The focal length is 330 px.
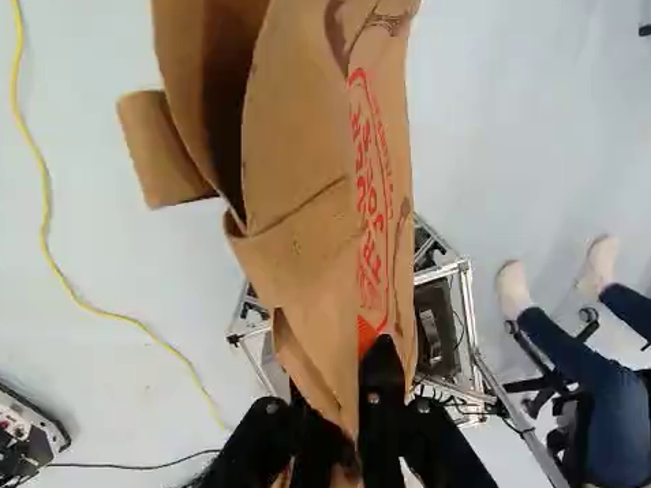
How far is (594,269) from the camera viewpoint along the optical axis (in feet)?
4.388

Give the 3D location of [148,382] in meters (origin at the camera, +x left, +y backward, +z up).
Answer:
(0.760, -1.402, -0.596)

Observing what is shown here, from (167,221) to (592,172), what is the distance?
1577 millimetres

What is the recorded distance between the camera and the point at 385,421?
113mm

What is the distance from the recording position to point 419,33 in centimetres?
99.7

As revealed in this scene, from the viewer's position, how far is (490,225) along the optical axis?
1256mm

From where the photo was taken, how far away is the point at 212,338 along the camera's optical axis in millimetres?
1350

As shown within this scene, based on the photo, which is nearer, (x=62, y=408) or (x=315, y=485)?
(x=315, y=485)

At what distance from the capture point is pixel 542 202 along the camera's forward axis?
123.5 cm

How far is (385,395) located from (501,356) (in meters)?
1.688

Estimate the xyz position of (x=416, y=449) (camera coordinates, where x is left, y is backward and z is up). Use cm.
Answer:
(-3.5, -11.7, -7.8)

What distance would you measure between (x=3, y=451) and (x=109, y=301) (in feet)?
2.583

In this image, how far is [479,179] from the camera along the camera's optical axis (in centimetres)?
118.6

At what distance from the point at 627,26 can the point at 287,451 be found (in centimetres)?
155.2

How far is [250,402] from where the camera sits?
1.499 m

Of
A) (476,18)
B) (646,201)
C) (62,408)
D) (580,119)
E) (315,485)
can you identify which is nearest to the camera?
(315,485)

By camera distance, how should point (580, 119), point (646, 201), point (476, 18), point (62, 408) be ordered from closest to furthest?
point (476, 18), point (580, 119), point (646, 201), point (62, 408)

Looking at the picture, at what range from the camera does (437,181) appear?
1.181 m

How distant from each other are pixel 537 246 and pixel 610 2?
2.727 ft

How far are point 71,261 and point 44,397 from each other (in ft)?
2.280

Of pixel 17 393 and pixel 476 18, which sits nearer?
pixel 476 18

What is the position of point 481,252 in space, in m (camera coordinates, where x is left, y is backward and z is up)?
(-0.635, -1.296, -0.036)

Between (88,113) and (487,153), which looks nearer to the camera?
(88,113)
